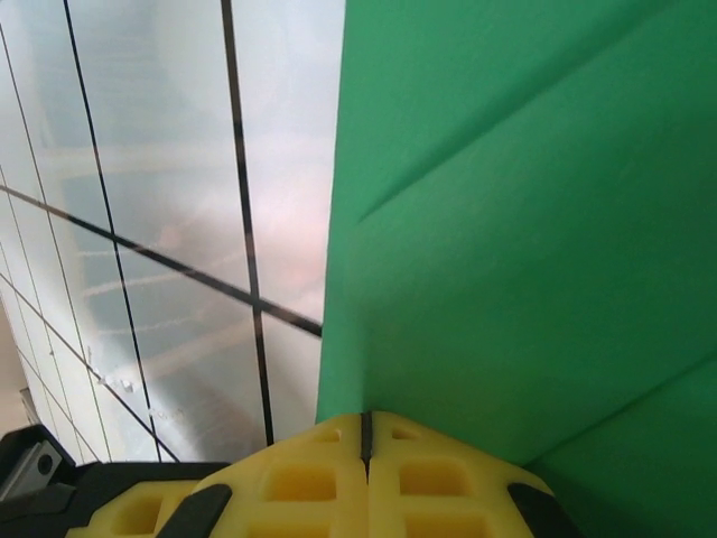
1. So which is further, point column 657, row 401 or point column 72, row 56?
Point column 72, row 56
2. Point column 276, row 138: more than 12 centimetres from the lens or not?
No
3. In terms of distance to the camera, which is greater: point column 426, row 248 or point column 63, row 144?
Point column 63, row 144
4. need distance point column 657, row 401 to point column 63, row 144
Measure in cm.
23.1 centimetres
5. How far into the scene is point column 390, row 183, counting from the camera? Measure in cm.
7.3 centimetres
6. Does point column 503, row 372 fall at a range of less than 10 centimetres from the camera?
Yes
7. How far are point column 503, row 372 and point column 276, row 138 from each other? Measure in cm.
6.4 centimetres
